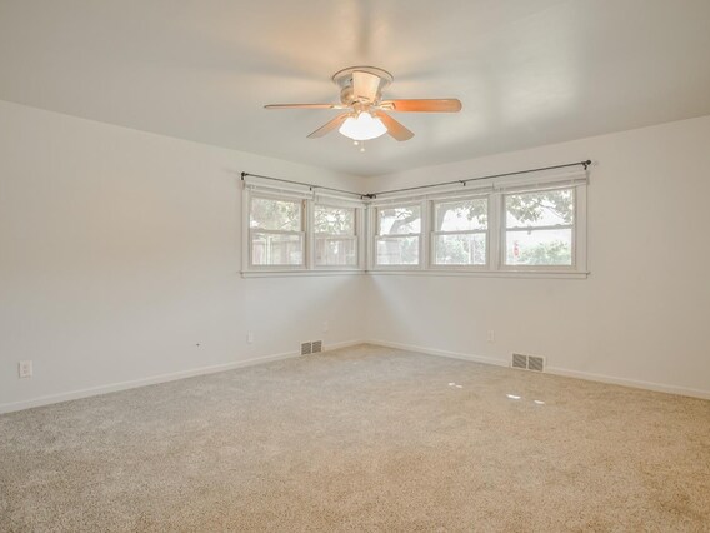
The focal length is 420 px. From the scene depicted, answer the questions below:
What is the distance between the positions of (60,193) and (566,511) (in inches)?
164

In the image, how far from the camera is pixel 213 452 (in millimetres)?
2541

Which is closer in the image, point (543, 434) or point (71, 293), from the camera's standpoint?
point (543, 434)

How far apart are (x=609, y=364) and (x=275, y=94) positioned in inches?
152

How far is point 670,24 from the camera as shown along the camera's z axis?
2.12 meters

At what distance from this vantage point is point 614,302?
3948 millimetres

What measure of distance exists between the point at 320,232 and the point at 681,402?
418cm

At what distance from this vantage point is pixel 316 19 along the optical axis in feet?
6.98

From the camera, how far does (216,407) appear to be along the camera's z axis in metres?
3.37

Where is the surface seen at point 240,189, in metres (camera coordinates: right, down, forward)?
(-1.27, -0.86, 4.72)

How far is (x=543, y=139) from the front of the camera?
4.16 metres

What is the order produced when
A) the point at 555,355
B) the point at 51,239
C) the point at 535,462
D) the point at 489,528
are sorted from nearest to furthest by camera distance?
the point at 489,528 → the point at 535,462 → the point at 51,239 → the point at 555,355

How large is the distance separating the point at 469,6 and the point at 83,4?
73.3 inches

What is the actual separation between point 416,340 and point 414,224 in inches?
61.3

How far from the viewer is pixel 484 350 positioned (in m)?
4.84

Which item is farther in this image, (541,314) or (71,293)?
(541,314)

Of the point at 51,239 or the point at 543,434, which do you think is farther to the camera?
the point at 51,239

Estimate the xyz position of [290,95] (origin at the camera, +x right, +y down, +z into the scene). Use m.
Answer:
(-0.47, -1.24, 3.06)

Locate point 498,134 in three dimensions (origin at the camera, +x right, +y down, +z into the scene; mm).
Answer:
(1388, -1276, 4009)

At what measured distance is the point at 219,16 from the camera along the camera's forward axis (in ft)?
6.98

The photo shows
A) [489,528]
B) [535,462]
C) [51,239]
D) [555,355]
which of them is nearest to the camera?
[489,528]

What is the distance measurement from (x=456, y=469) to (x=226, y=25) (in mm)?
2672

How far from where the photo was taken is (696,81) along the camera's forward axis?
279 cm
